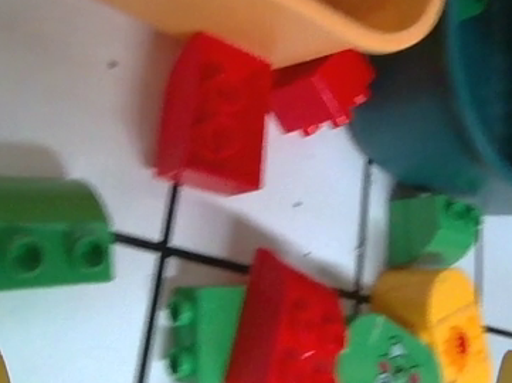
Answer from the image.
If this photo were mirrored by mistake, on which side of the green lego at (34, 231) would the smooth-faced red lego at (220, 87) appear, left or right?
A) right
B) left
B
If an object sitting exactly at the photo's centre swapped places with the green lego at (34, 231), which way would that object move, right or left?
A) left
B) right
A
